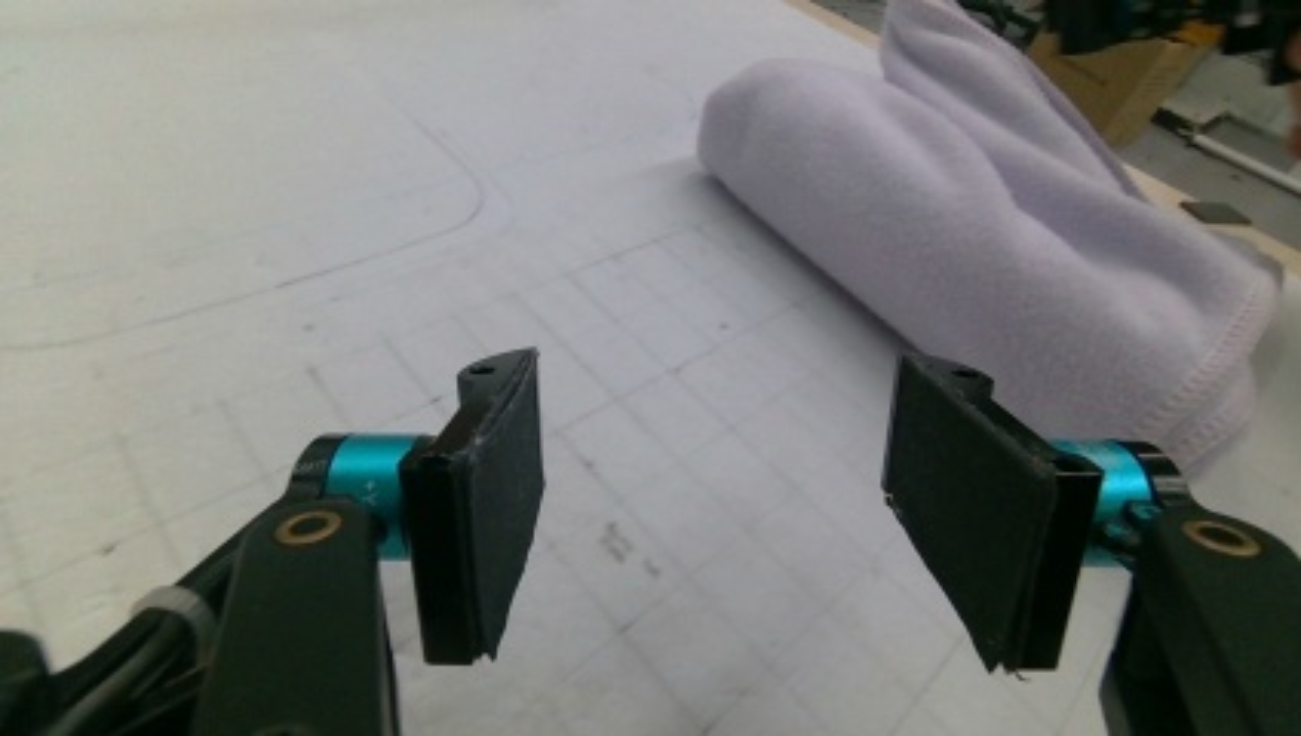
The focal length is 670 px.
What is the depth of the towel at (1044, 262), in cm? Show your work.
True size ≈ 17.3 cm
Opposite edges: (796, 59), (1242, 425)
Size in the image = √((1242 − 796)² + (425 − 59)²) = 577 px
Depth = focal length × true size / size in the image = 670 × 17.3 / 577 = 20.1 cm
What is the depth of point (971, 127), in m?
0.225
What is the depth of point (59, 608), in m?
0.114
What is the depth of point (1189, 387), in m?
0.163
